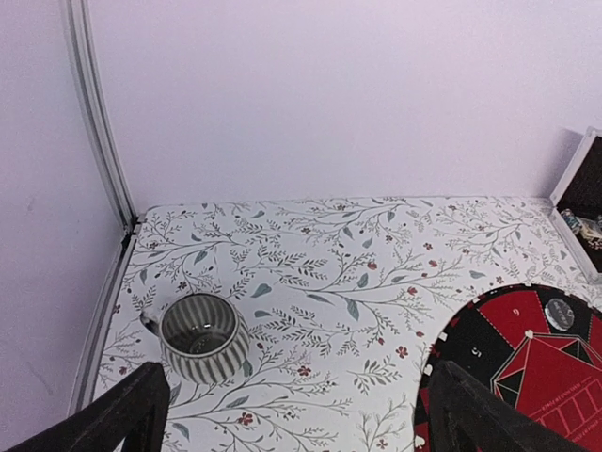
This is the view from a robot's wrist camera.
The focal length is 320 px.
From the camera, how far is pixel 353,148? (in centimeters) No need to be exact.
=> Estimated at 54 cm.
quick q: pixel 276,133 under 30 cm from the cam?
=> no
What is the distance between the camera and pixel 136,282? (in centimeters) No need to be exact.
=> That's 44 cm.
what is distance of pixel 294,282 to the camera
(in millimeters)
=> Approximately 456 mm.
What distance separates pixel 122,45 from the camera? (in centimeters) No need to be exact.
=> 38 cm from the camera.
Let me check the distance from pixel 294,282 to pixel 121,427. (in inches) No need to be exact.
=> My estimate is 16 in.
